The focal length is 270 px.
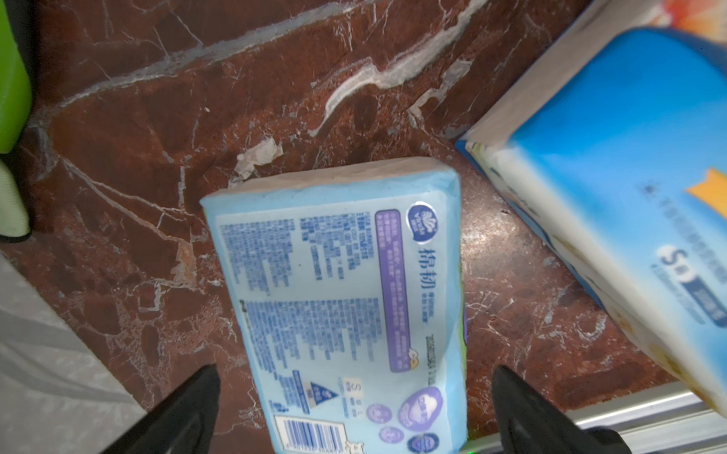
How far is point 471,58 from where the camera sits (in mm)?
128

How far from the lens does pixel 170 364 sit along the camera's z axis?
8.40 inches

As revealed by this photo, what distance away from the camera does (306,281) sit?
10.4 cm

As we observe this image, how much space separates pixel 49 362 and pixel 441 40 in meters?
0.416

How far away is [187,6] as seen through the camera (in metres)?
0.136

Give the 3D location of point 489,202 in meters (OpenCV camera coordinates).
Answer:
(0.068, -0.012, 0.147)

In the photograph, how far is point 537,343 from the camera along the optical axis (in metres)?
0.168

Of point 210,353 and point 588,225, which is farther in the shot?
point 210,353

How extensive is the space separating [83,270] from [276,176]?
179 mm

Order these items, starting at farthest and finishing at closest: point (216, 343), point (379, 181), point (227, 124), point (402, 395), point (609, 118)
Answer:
point (216, 343)
point (227, 124)
point (402, 395)
point (379, 181)
point (609, 118)

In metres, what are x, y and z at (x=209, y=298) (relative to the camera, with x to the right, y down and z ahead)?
(-0.110, 0.047, 0.189)

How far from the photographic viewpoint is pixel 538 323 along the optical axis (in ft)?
0.540

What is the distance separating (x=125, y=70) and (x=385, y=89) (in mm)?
147

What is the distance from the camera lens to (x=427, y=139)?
0.141 meters

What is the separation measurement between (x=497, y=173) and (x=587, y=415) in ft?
0.623

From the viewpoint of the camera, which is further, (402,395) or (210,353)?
(210,353)

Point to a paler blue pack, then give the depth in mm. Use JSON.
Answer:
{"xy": [341, 280], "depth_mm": 102}

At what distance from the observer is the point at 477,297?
6.47 inches
